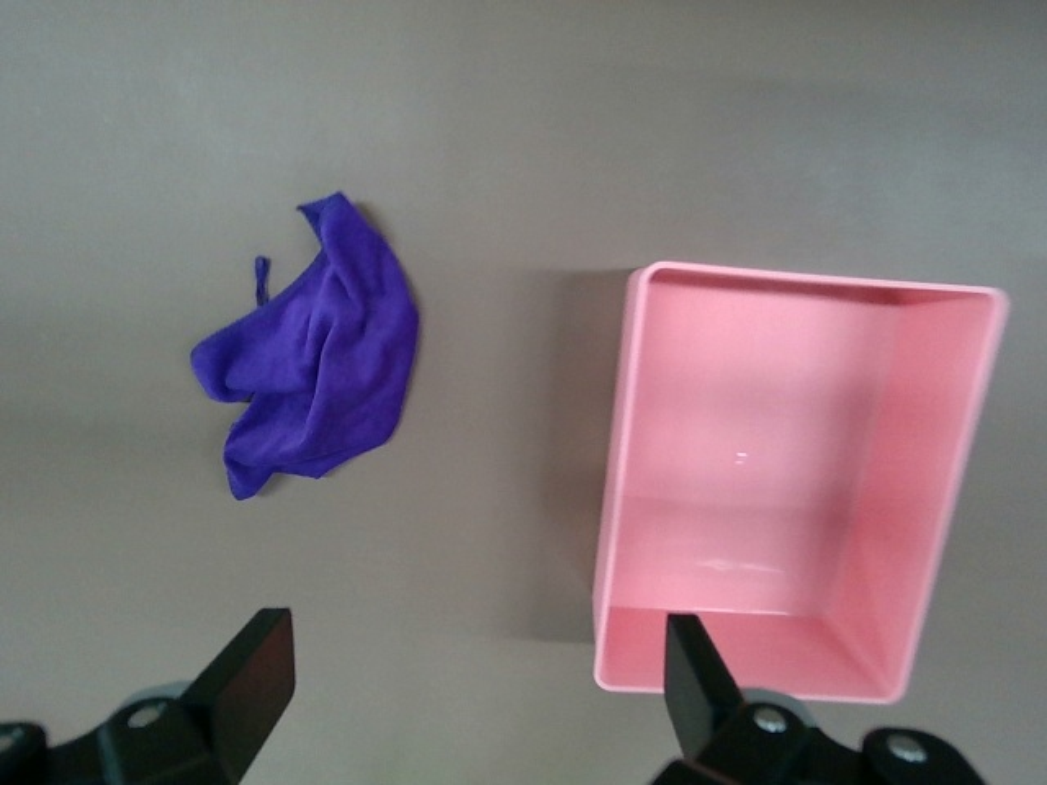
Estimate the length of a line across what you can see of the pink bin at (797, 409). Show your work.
True size ≈ 24.5 cm
Edge pixels: (609, 468), (952, 506)
Size in pixels = √((952 − 609)² + (506 − 468)²) = 345 px
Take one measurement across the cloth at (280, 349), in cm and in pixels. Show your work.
True size ≈ 17.7 cm
Edge pixels: (196, 376), (415, 307)
Size in pixels = √((415 − 196)² + (376 − 307)²) = 230 px
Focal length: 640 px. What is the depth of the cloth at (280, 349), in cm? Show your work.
Distance from the camera = focal length × true size / size in pixels = 640 × 17.7 / 230 = 49.3 cm
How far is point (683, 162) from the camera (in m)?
0.476
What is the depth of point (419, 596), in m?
0.565
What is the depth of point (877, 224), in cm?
48.9
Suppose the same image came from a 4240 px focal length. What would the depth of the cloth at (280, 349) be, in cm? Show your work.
Distance from the camera = focal length × true size / size in pixels = 4240 × 17.7 / 230 = 326.3 cm
